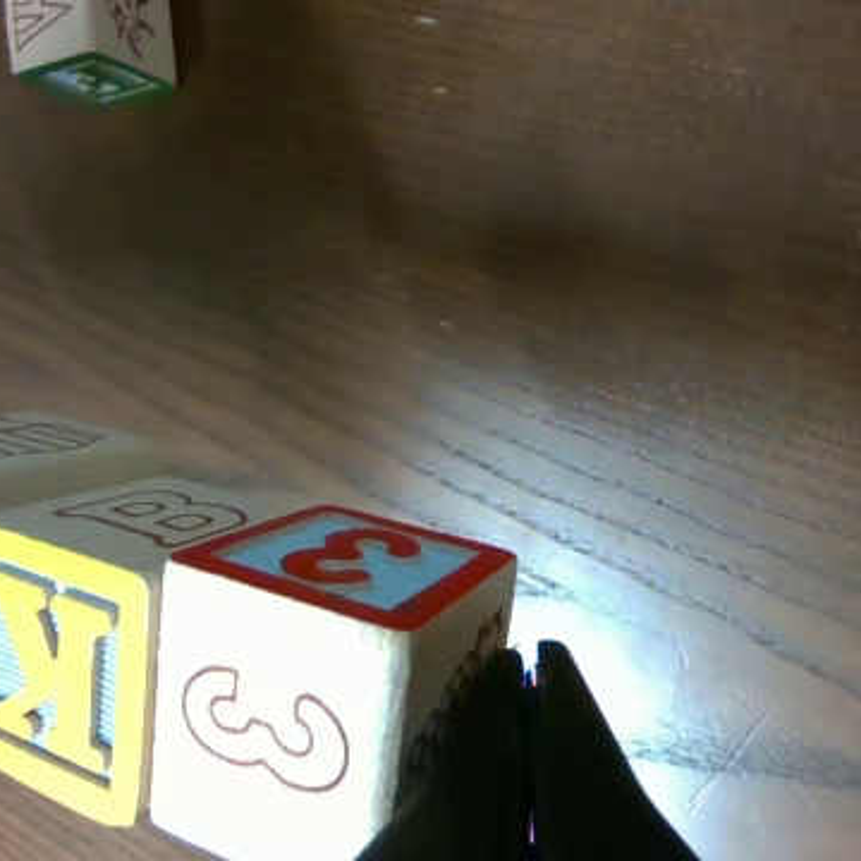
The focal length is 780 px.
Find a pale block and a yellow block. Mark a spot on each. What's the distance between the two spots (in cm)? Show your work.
Pale block: pixel (338, 608), depth ≈ 7.7 cm
Yellow block: pixel (41, 582), depth ≈ 9.0 cm
Difference across the image ≈ 3.8 cm
Depth difference = 9.0 - 7.7 = 1.3 cm
Total distance = √(difference across the image² + depth difference²) = √(3.8² + 1.3²) = 4.0 cm
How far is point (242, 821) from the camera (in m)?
0.081
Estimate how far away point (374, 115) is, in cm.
20.5
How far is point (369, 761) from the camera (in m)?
0.075
